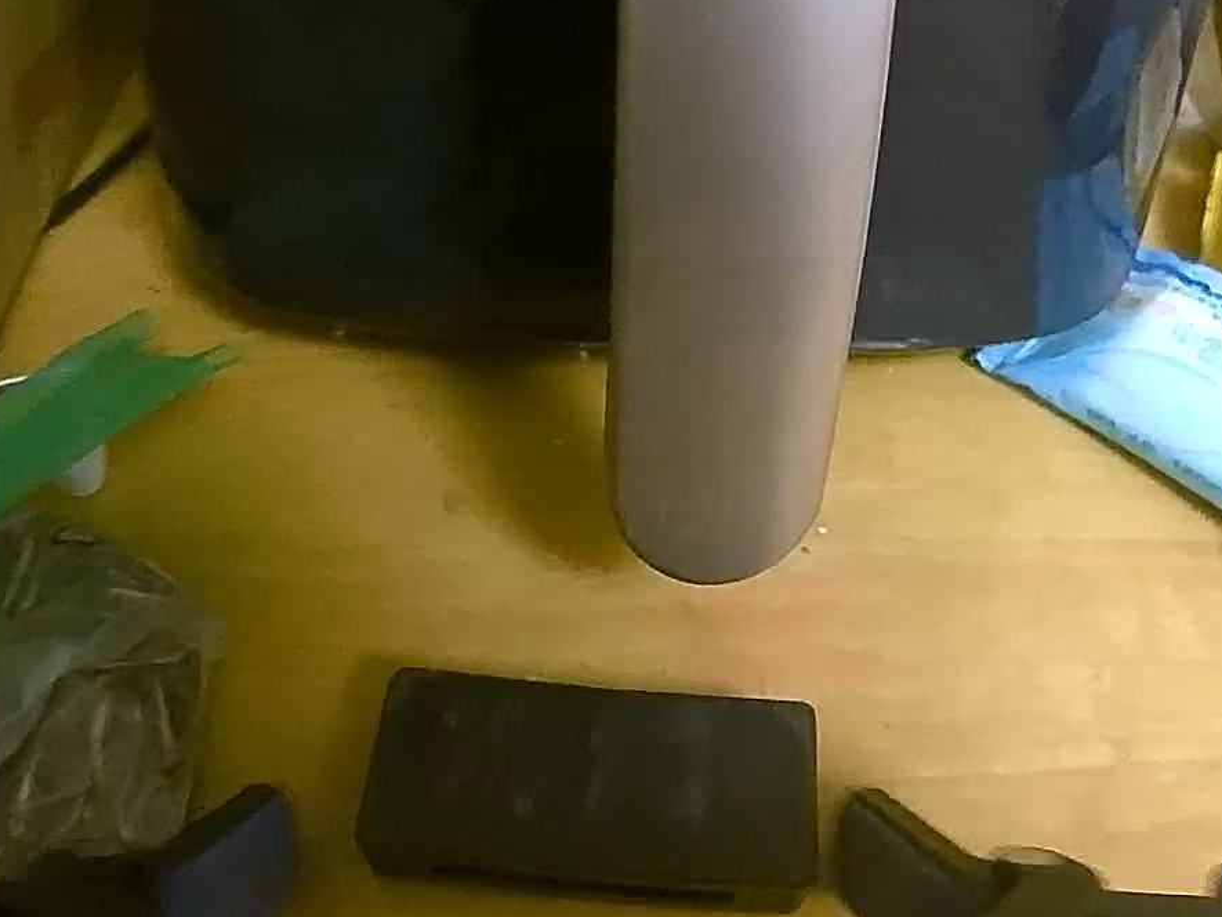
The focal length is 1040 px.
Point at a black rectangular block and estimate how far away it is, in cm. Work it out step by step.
Position in the image: (595, 797)
Edge pixels: (585, 897), (603, 687)
Apparent span = √((603 − 585)² + (897 − 687)²) = 211 px
Actual span ≈ 3.3 cm
Distance from the camera = focal length × actual span / apparent span = 1040 × 3.3 / 211 = 16.3 cm
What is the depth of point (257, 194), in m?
0.204
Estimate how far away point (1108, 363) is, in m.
0.220
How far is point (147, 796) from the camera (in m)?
0.159
